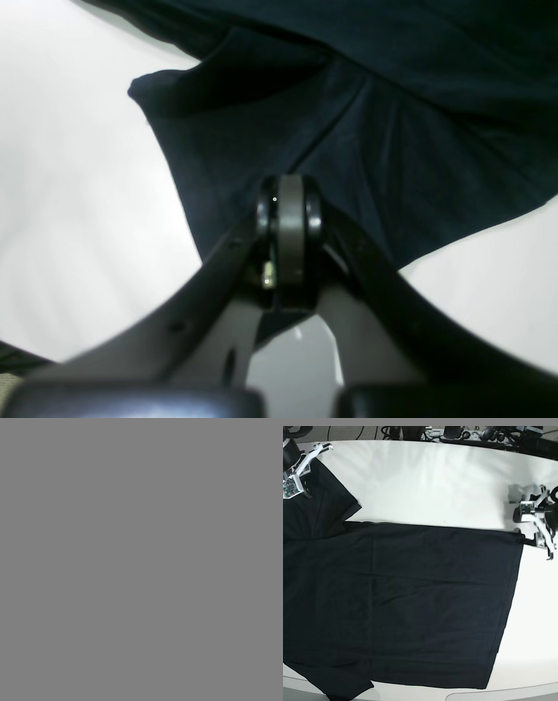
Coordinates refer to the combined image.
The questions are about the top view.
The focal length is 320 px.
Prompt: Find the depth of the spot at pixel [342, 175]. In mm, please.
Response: About 220 millimetres.

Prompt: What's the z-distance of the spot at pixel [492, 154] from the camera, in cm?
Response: About 24.1 centimetres.

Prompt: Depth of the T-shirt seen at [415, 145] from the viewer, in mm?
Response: About 235 millimetres.

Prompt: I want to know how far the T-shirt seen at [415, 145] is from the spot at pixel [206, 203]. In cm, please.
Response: About 15.8 centimetres.

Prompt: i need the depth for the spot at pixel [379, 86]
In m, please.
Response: About 0.235 metres.

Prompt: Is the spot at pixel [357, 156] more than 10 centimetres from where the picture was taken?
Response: Yep.

